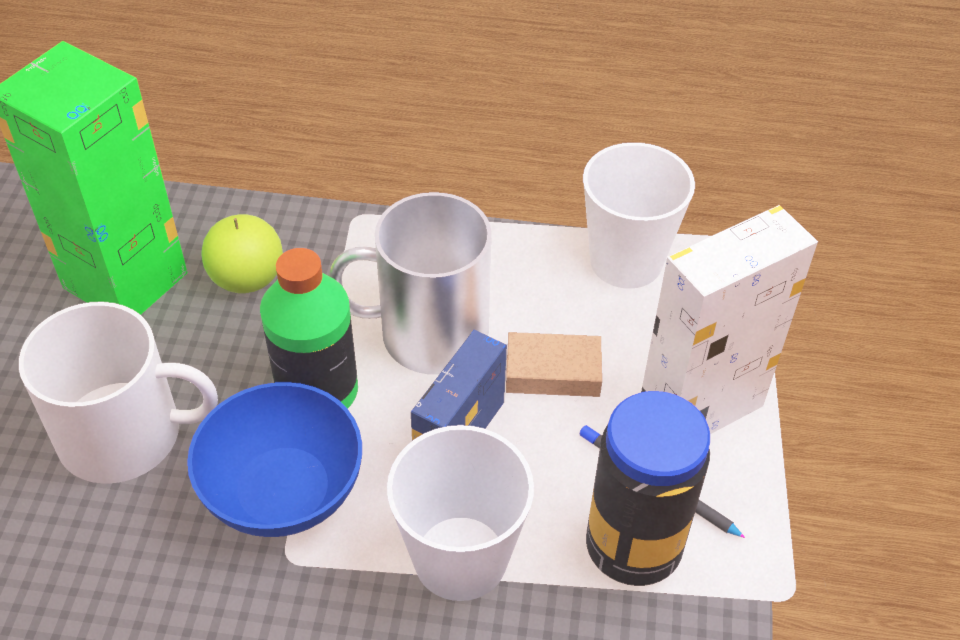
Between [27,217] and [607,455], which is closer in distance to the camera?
[607,455]

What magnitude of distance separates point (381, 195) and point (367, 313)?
1.127 m

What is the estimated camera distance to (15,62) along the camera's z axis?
223.9 cm

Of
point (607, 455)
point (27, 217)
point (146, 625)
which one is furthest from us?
point (27, 217)

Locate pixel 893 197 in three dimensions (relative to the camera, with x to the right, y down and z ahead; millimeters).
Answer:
(698, -207, 2039)

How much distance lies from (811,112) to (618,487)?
1.607 m

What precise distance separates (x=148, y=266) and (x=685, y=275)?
42.9 centimetres

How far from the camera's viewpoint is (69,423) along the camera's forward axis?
31.58 inches

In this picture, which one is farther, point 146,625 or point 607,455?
point 146,625

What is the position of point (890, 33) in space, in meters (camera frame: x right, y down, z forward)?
(0.790, -0.552, 2.325)

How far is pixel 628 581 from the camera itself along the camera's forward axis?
2.632 feet

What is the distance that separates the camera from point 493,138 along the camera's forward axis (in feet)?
6.961

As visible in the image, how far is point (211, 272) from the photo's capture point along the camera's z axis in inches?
37.12

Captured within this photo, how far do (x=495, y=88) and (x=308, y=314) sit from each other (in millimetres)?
1462

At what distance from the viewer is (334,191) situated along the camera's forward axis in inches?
80.04

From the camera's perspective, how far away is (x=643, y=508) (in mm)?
730

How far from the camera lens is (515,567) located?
2.690ft
